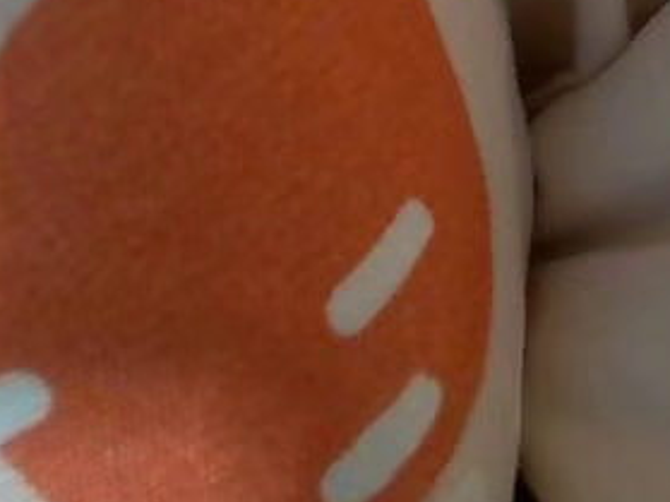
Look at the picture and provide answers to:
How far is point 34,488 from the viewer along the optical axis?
0.218 ft

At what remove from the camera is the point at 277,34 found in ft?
0.201

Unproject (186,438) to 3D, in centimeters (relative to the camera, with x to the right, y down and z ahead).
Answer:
(-0.9, 1.1, 6.3)

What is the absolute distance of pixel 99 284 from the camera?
0.065 meters

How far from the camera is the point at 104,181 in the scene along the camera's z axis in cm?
6.0

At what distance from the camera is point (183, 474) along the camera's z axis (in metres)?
0.063

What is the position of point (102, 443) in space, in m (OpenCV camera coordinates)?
(-0.015, 0.012, 0.065)

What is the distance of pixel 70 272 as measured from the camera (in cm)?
6.5

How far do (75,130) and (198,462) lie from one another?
0.022 meters

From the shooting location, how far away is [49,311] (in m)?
0.065

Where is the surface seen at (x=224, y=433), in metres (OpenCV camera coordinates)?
(-0.007, 0.011, 0.062)

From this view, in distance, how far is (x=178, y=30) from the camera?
0.199 feet

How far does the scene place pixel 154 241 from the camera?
2.53 inches
